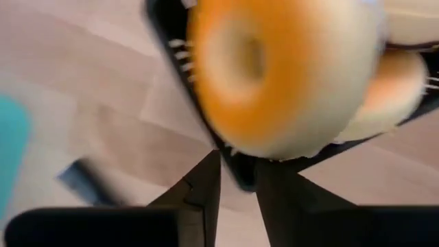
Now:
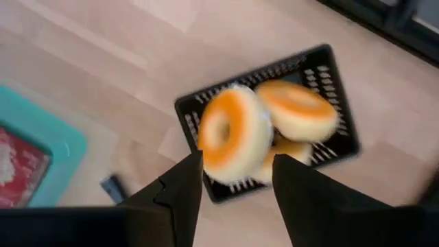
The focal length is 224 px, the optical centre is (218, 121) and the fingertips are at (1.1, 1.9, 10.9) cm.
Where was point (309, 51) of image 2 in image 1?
out of view
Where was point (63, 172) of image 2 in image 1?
[3, 164]
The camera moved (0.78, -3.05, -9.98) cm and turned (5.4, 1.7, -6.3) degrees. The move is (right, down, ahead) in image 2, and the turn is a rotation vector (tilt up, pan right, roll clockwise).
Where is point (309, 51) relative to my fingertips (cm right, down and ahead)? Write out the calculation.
In image 1: out of view, so can't triangulate
Estimated depth ≈ 21.1 cm
Right of the camera = (x - centre x) · depth / focal length = (309 - 218) · 21.1 / 224 = 8.6 cm
Down from the camera = (y - centre y) · depth / focal length = (51 - 121) · 21.1 / 224 = -6.6 cm
Offset = (right, down, depth) - fingertips = (8.6, -6.6, 21.1) - (1.1, 1.9, 10.9) = (7.5, -8.5, 10.2) cm
Is that point where the fingertips would close? no
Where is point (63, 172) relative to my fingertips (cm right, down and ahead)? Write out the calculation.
In image 1: (3, 164)
Lens distortion: small
With the camera's turn undone = (3, 164) rotated by (-5.4, -1.7, 6.3) degrees = (-19, 162)
Disparity in x = -19 - 63 = -82 px
Pixels from centre = -19 - 218 = -237 px
Depth = (focal length · move right - pixels from centre · move ahead) / disparity = (224 · 0.78 - (-237) · (-9.98)) / (-82) = (174.72 - 2365.26) / (-82) = -2190.54 / (-82) = 26.7 cm
Right of the camera ≈ -18.6 cm
Down from the camera ≈ 6.1 cm
Offset = (right, down, depth) - fingertips = (-18.6, 6.1, 26.7) - (1.1, 1.9, 10.9) = (-19.7, 4.2, 15.8) cm
Is that point where the fingertips would close? no
